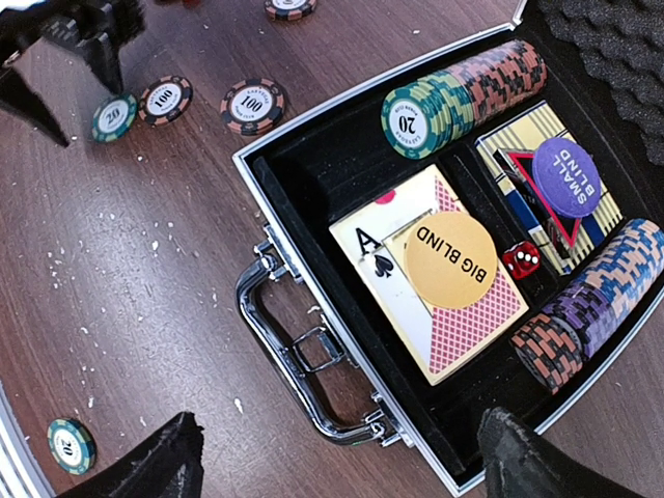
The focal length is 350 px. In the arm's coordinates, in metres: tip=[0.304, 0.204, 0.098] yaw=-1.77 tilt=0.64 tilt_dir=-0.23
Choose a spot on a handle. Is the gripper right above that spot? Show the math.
Handle: pixel (285, 343)
Where the gripper would land: (338, 387)
Error right in the image ≈ -0.027 m
Error up in the image ≈ 0.024 m
Image right, in the arm's axes = (cos(yaw), sin(yaw)) = (cos(-1.77), sin(-1.77)) = (-0.198, -0.980)
Image up, in the arm's axes = (-sin(yaw), cos(yaw)) = (0.980, -0.198)
Move = error right × image right + error up × image up = -0.027 × (-0.198, -0.980) + 0.024 × (0.980, -0.198) = (0.029, 0.022) m
New position = tip + move = (0.304, 0.204) + (0.029, 0.022) = (0.333, 0.226) m
Length of the move = √(0.029² + 0.022²) = 0.036 m
Lined up (within 0.02 m)? 0.036 ≥ 0.02, so no
